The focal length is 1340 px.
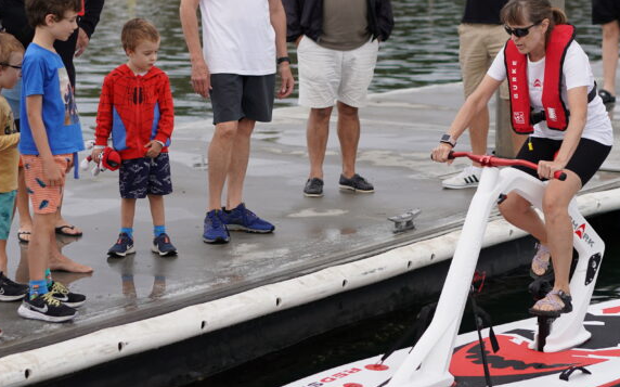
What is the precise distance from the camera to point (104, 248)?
773 centimetres

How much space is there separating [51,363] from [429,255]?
2638mm

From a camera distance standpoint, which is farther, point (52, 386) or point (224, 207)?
point (224, 207)

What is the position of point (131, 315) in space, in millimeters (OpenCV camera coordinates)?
(-856, 588, 6460)

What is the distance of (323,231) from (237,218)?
0.52 metres

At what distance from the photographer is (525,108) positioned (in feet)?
22.3

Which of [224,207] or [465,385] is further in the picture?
[224,207]

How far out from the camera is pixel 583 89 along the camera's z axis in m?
6.56

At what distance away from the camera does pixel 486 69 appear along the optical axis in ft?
31.2

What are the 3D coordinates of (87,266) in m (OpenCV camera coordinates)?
(-1.20, 0.39, 7.28)

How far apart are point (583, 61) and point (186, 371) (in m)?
2.53

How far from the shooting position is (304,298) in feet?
22.7

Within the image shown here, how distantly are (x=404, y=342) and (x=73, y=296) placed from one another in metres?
1.65

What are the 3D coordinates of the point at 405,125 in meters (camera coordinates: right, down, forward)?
(0.86, -0.61, 12.01)

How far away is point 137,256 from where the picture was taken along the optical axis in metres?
7.55

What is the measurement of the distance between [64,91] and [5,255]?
100 centimetres

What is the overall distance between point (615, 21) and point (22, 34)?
6.76m

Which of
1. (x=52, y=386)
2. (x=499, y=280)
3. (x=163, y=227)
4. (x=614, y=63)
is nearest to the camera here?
(x=52, y=386)

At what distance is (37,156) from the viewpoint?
21.7ft

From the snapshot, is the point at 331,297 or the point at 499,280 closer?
the point at 331,297

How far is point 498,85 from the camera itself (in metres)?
6.87

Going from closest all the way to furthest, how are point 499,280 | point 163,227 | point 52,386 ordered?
point 52,386, point 163,227, point 499,280

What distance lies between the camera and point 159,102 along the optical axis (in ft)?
23.6
